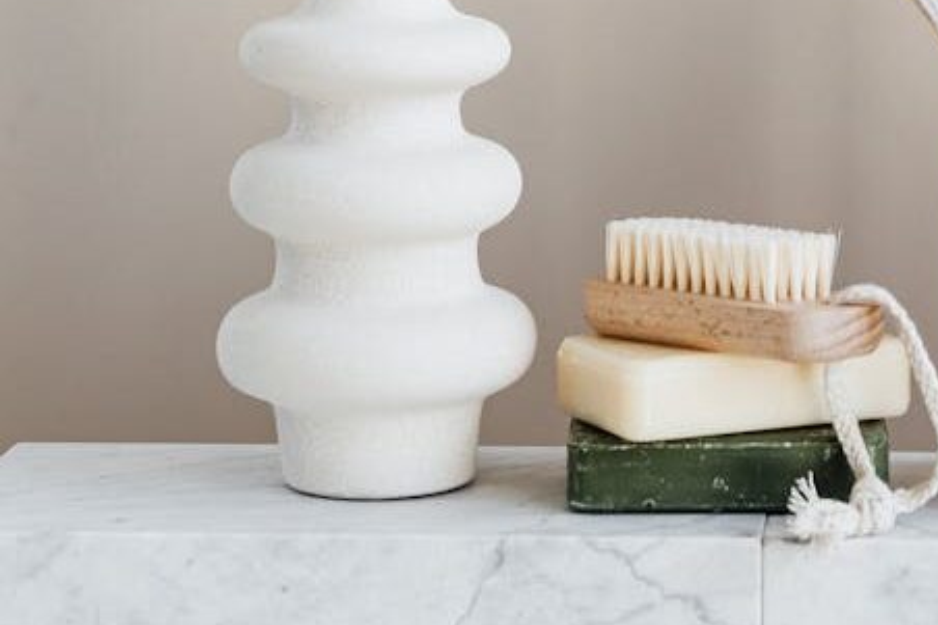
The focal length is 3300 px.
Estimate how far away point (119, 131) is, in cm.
104.7
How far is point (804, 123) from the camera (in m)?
1.04
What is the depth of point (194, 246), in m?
1.05
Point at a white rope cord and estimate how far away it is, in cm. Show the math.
Location: (868, 484)
Edge pixels: (845, 538), (903, 306)
Span in the image = √((903 − 845)² + (538 − 306)²) = 239 px
Real span ≈ 6.4 cm
Distance from the camera = focal length × real span / span in the image = 3300 × 6.4 / 239 = 88.4 cm
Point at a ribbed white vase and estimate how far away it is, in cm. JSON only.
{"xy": [376, 225], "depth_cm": 91.1}
